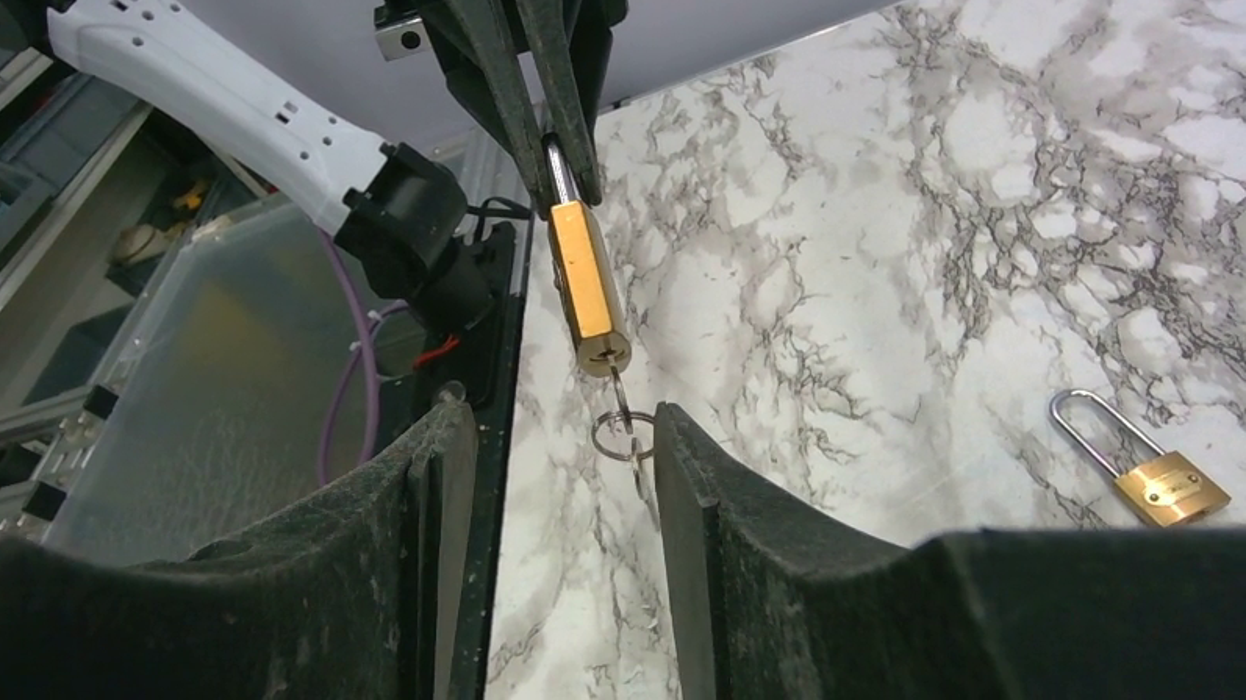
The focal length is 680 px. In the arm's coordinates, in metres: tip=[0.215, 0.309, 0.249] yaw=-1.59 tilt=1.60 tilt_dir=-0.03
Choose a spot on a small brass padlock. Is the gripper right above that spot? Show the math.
Small brass padlock: pixel (1170, 492)
Spot straight below the gripper: (771, 684)
Error right in the image ≈ 0.182 m
Error up in the image ≈ 0.051 m
Image right, in the arm's axes = (cos(yaw), sin(yaw)) = (cos(-1.59), sin(-1.59)) = (-0.019, -1.000)
Image up, in the arm's axes = (-sin(yaw), cos(yaw)) = (1.000, -0.019)
Move = error right * image right + error up * image up = 0.182 * (-0.019, -1.000) + 0.051 * (1.000, -0.019) = (0.048, -0.183) m
Target = tip + move = (0.215, 0.309) + (0.048, -0.183) = (0.263, 0.126) m
Distance to move = sqrt(0.048^2 + (-0.183)^2) = 0.189 m
Lined up (within 0.02 m)? 0.189 >= 0.02, so no
